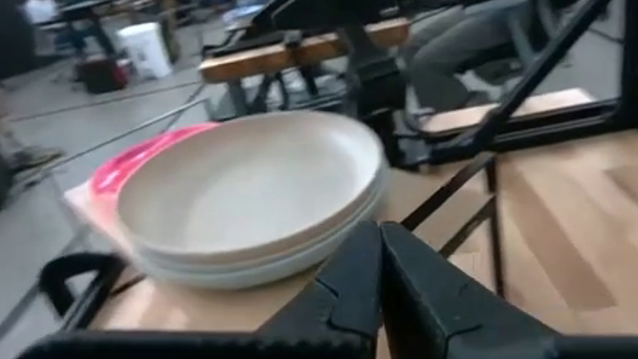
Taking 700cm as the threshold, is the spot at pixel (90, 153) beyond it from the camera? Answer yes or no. no
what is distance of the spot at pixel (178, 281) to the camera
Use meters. 0.288m
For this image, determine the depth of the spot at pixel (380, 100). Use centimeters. 62.6cm
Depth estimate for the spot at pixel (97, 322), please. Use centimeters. 54.7cm
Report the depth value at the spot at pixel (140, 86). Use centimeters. 506.4cm
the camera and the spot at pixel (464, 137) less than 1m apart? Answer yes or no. yes
